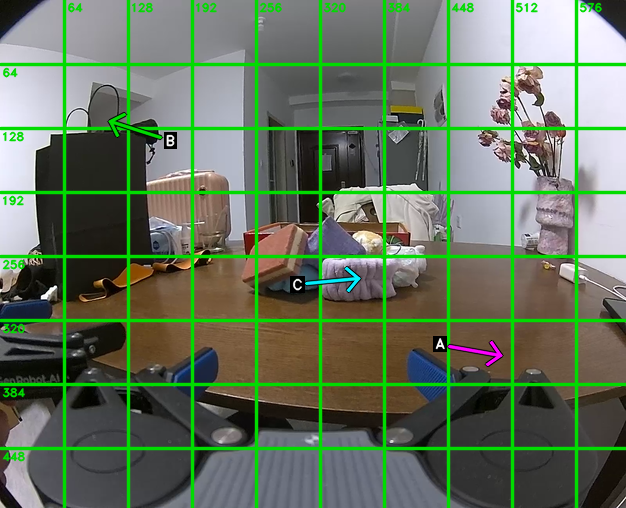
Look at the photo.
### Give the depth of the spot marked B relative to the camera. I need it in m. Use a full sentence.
In this image, the depth of the spot marked B is roughly 2.908 metres.

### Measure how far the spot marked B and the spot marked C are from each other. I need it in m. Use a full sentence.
The spot marked B and the spot marked C sit about 4.513 metres from each other.

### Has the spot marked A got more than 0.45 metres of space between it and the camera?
No

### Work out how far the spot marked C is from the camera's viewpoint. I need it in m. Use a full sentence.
From the look of it, the spot marked C is 0.374 metres from the camera.

